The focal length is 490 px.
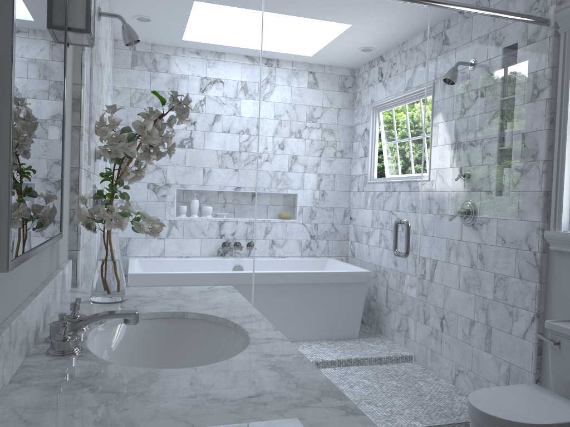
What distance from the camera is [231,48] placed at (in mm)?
6930

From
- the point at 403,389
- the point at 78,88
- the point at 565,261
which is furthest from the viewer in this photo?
the point at 403,389

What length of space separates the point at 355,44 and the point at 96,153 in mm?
3823

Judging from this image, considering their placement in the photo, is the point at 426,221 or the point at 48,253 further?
the point at 426,221

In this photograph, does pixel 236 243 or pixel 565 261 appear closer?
pixel 565 261

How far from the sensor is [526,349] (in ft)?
15.9

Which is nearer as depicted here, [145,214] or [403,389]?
[145,214]

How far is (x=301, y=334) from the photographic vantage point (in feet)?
16.9

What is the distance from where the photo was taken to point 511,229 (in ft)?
17.1

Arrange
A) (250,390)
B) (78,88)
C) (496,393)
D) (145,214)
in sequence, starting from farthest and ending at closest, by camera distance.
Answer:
(496,393) → (78,88) → (145,214) → (250,390)

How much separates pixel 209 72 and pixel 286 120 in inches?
50.8

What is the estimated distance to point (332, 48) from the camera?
6.88 m

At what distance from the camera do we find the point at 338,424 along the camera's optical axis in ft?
2.69

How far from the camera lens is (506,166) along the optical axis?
5.59 meters

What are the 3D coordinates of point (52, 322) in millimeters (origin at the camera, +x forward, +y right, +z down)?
(1222, -576, 271)

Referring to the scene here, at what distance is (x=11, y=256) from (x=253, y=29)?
21.9ft

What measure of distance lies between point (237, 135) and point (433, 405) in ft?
13.2

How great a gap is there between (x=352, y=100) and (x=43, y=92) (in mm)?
6316

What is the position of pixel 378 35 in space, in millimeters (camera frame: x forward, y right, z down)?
(6694, 1272, -2419)

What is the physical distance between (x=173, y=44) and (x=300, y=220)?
3.10 meters

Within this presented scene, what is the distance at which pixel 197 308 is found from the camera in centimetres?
162

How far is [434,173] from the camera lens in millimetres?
5758

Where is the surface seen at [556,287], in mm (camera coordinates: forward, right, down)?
(2551, 1402, 381)
